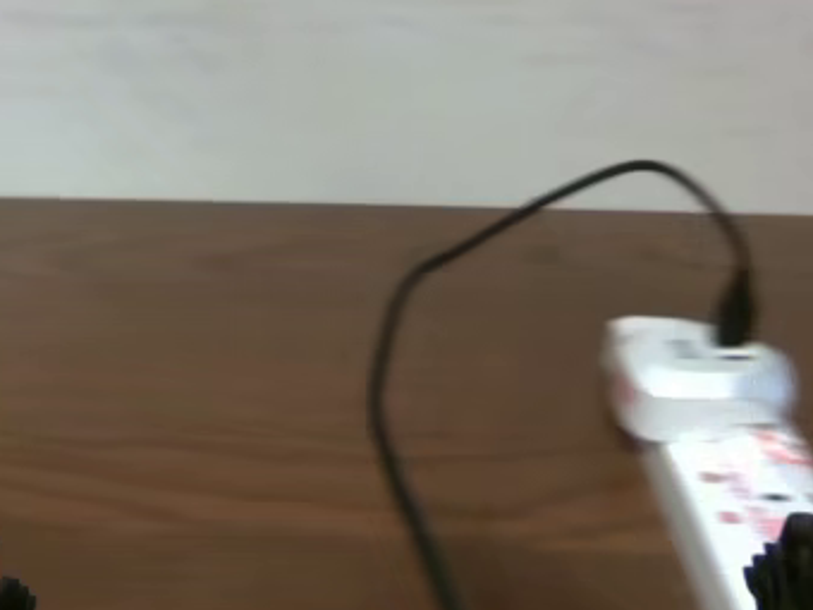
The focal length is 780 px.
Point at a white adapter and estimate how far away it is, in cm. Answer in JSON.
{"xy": [704, 395], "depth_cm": 32.5}
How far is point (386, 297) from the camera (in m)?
0.489
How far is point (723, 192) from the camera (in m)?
0.598
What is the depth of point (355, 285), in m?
0.505
